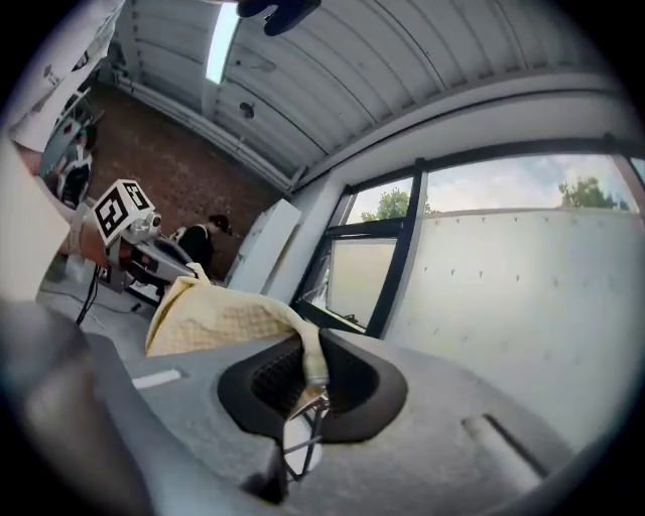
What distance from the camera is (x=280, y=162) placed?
2.18 metres

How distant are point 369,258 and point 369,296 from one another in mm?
318

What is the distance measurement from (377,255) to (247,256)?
108.5 centimetres

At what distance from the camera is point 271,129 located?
1.58m

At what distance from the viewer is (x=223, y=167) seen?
1.83 m

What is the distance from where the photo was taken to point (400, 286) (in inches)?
29.82

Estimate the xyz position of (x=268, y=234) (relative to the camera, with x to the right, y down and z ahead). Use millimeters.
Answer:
(-441, -180, 1286)

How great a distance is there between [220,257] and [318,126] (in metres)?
2.09

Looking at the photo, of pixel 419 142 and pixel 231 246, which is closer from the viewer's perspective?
pixel 419 142

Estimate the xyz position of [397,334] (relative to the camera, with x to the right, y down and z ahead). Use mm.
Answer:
(428, 433, 724)

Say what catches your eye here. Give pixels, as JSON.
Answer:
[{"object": "fabric", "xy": [218, 312]}]

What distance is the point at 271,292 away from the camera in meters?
1.33

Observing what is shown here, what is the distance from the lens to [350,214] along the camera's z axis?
64.10 inches

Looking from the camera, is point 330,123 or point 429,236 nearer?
point 429,236

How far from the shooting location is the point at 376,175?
4.690 feet

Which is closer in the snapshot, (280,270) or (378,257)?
(378,257)

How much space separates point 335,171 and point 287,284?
1.33 m

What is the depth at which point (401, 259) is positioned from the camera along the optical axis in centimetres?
82.5
